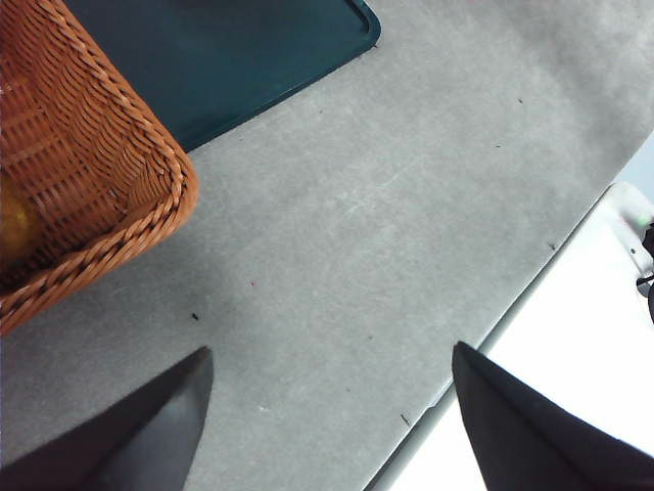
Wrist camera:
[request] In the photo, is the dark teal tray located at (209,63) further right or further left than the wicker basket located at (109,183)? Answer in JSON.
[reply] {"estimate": "right"}
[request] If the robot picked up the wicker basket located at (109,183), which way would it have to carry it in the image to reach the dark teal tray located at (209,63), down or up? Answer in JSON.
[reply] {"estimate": "up"}
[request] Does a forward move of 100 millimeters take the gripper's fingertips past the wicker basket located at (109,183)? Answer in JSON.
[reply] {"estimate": false}
